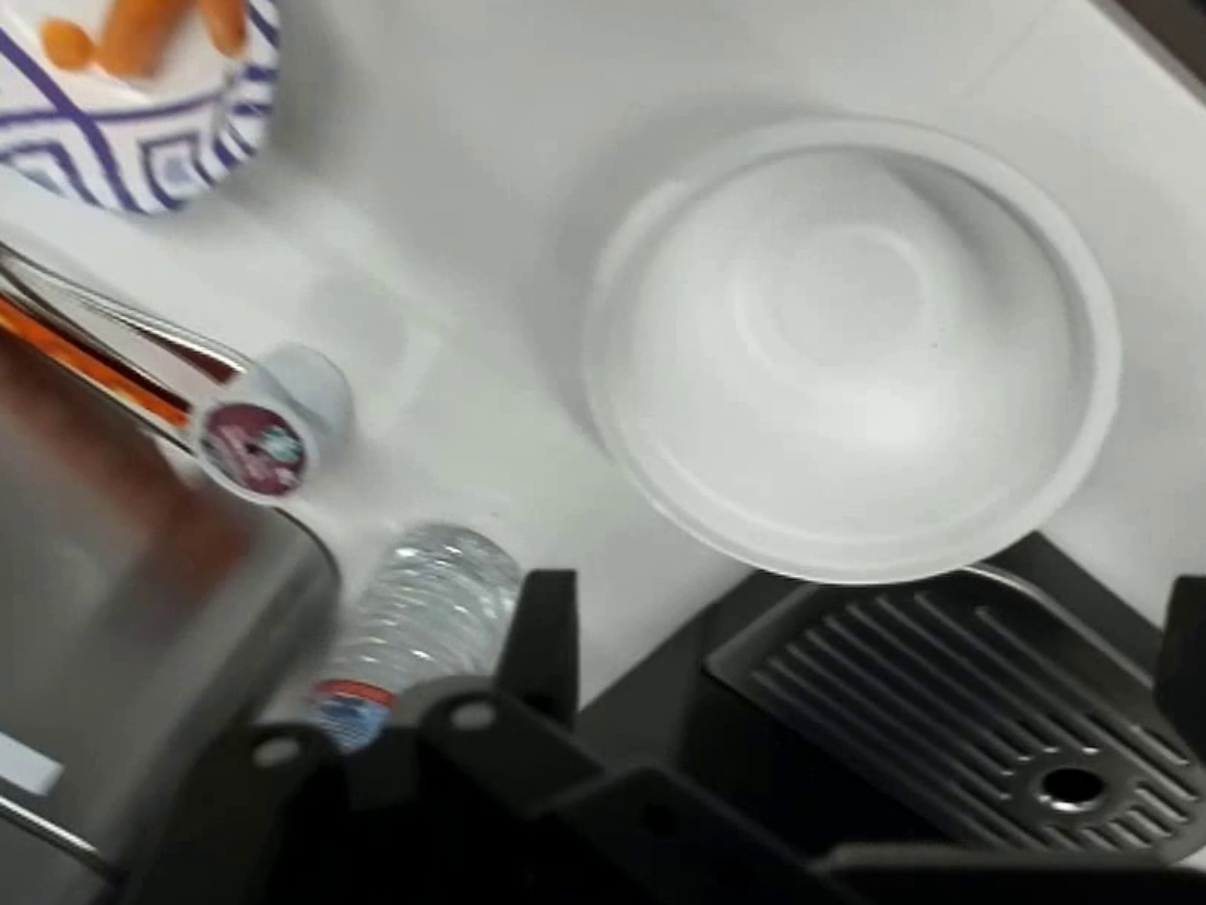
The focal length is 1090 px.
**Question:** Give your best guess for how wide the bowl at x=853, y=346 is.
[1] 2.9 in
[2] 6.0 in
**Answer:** 2

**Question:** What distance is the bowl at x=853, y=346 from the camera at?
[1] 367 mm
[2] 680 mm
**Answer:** 1

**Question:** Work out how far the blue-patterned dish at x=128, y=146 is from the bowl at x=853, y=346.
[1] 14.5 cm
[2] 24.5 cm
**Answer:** 2

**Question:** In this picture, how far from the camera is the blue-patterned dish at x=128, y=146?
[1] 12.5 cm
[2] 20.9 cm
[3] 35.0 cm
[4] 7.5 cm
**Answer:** 3

